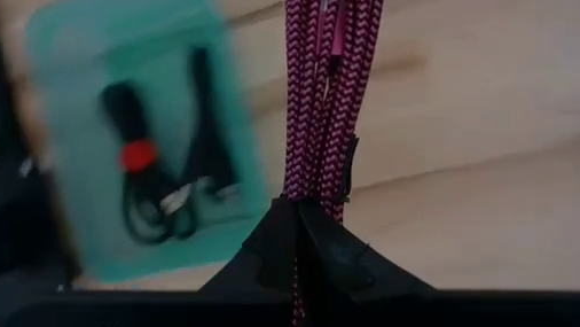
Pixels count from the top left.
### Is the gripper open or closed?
It is closed on something it is holding.

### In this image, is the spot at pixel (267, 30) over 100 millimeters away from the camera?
yes

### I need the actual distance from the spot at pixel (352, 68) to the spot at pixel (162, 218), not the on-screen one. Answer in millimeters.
about 227 millimeters

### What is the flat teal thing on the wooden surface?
A tray

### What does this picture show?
A gripper holds a bundled pink and black braided cord above a wooden surface, where a teal tray with black cables in it sits to the left.

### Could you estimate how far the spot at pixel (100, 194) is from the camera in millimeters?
about 306 millimeters

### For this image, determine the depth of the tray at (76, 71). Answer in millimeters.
about 299 millimeters

